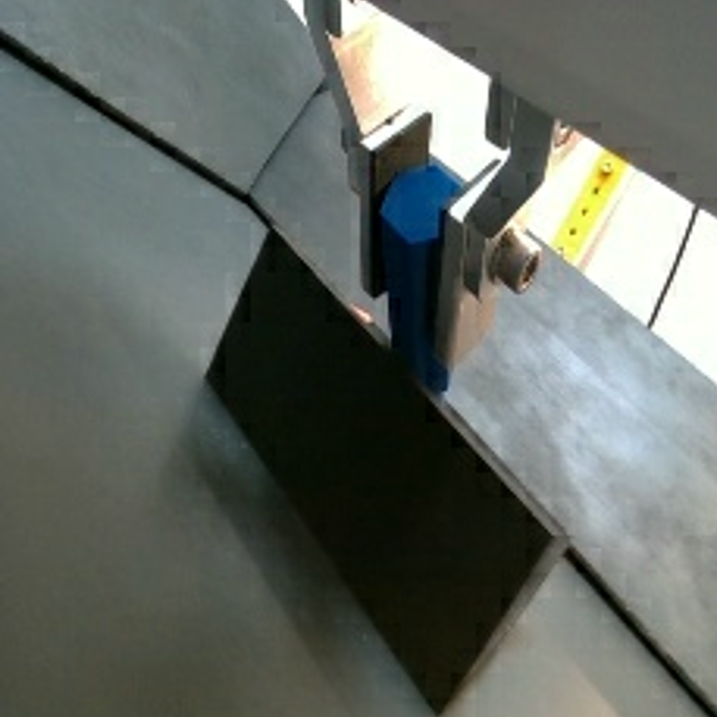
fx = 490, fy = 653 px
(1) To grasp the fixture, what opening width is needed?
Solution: 5.0 centimetres
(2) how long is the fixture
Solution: 11.9 centimetres
